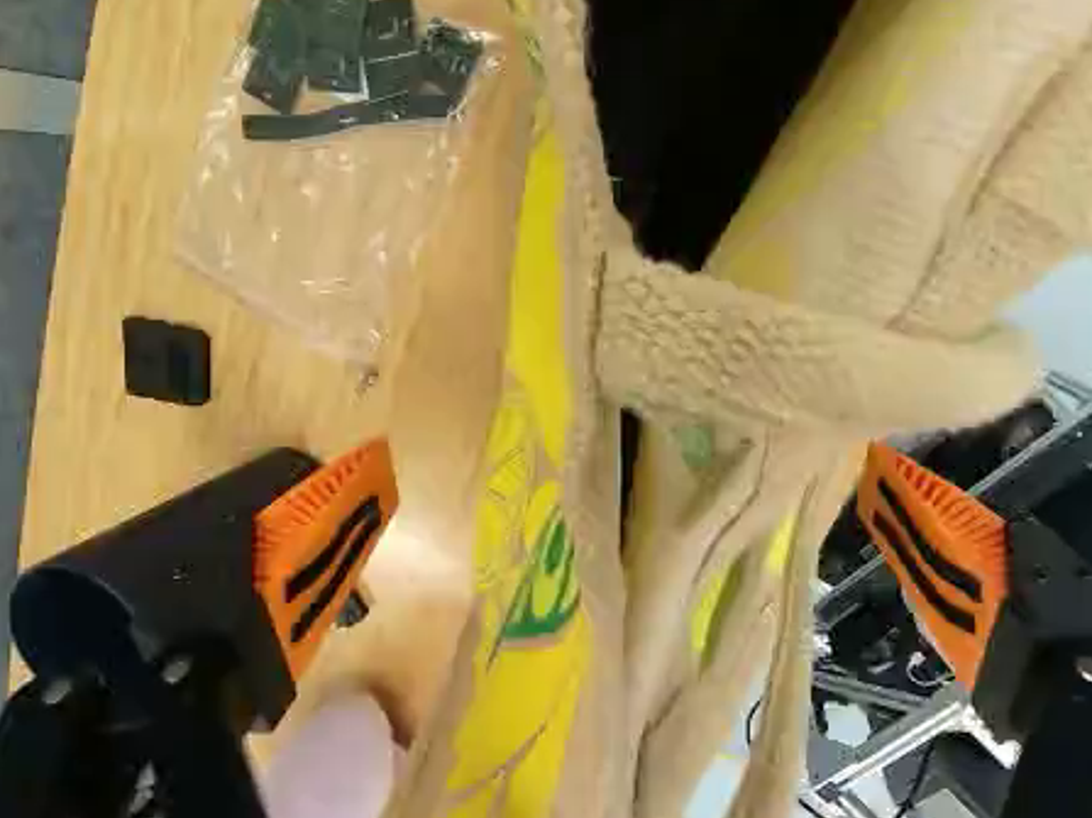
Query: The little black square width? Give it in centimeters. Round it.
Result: 6 centimetres.
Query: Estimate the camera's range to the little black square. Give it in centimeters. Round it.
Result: 42 centimetres.
